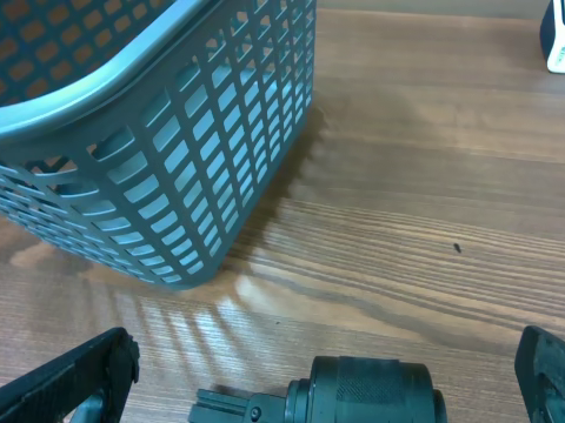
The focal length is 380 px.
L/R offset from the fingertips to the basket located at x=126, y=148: 11.7 cm to the left
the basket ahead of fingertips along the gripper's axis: 14.5 cm
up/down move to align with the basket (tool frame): 0.8 cm up
